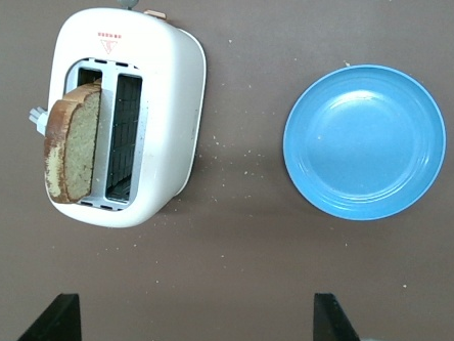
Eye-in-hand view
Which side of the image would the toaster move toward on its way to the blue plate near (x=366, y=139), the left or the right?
right
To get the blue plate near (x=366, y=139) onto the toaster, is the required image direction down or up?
up
